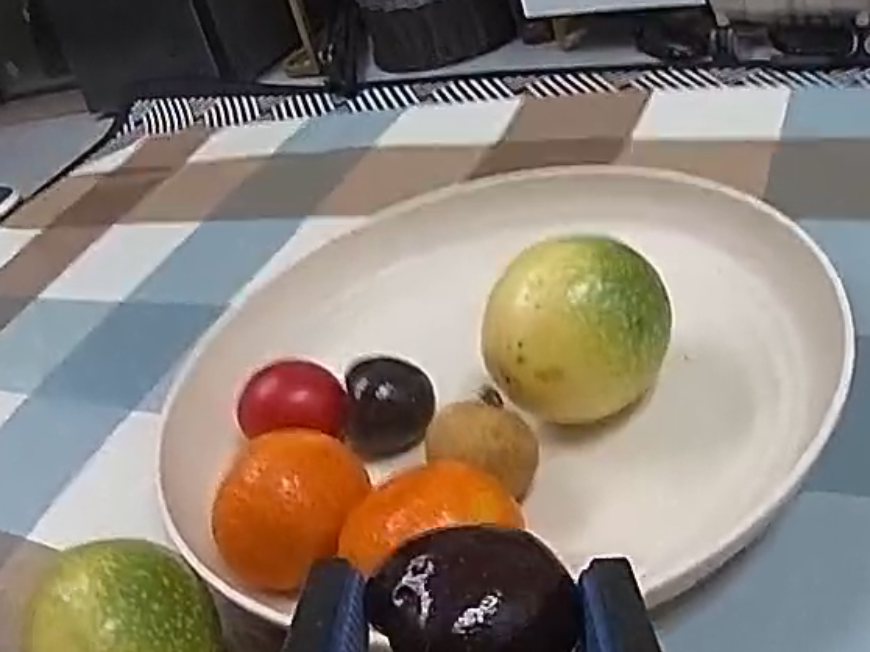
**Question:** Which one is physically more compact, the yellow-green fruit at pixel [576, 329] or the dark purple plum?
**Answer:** dark purple plum

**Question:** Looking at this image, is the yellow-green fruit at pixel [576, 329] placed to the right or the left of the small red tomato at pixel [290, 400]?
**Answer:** right

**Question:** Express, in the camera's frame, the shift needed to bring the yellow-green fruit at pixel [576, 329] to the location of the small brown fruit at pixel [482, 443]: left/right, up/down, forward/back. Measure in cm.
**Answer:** left by 2.5, down by 3.0, back by 0.7

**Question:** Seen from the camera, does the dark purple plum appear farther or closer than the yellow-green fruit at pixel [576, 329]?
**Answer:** closer

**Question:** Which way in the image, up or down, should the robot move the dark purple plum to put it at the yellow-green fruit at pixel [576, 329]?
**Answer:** up

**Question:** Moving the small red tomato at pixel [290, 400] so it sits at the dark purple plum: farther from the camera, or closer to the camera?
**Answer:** closer

